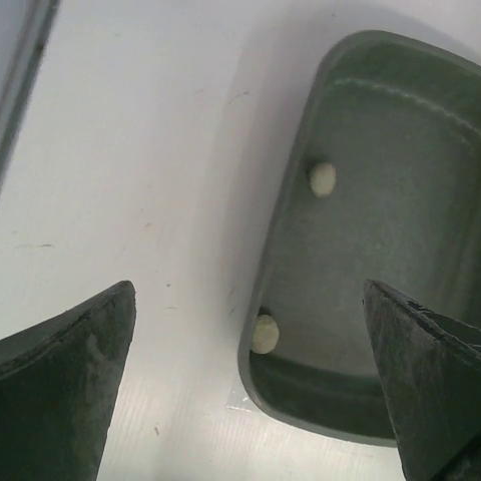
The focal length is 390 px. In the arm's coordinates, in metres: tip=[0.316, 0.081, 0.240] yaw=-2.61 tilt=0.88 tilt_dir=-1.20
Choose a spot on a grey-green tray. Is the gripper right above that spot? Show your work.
Grey-green tray: pixel (437, 147)
Spot straight below the gripper: (205, 258)
Error right in the image ≈ 0.248 m
Error up in the image ≈ 0.114 m
Image right, in the arm's axes = (cos(yaw), sin(yaw)) = (cos(-2.61), sin(-2.61)) = (-0.862, -0.507)
Image up, in the arm's axes = (-sin(yaw), cos(yaw)) = (0.507, -0.862)
Move = error right × image right + error up × image up = 0.248 × (-0.862, -0.507) + 0.114 × (0.507, -0.862) = (-0.156, -0.224) m
Goal = tip + move = (0.316, 0.081) + (-0.156, -0.224) = (0.160, -0.143) m
Distance to move = √((-0.156)² + (-0.224)²) = 0.273 m
Lined up (within 0.02 m)? 0.273 ≥ 0.02, so no
